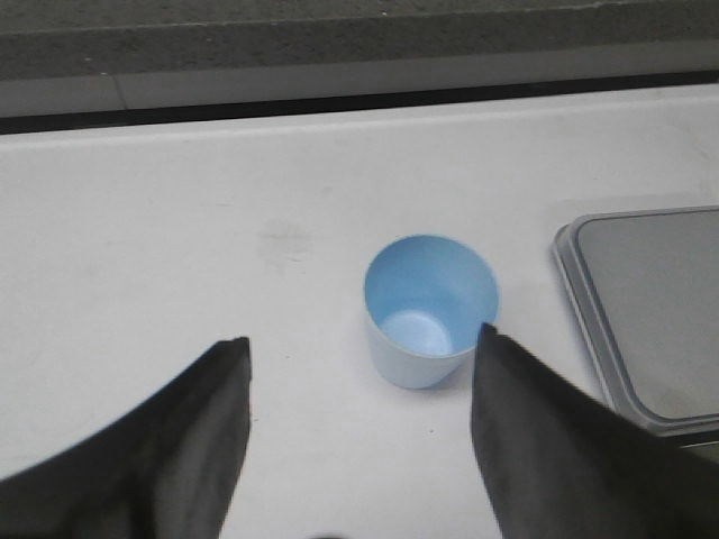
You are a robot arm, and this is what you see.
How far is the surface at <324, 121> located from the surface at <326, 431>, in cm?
26.1
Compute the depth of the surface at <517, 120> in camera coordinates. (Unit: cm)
48.6
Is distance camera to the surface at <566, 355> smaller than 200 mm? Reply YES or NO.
NO
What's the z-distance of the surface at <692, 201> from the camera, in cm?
44.4
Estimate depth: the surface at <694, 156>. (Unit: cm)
47.0
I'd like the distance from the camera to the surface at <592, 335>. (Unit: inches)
13.8
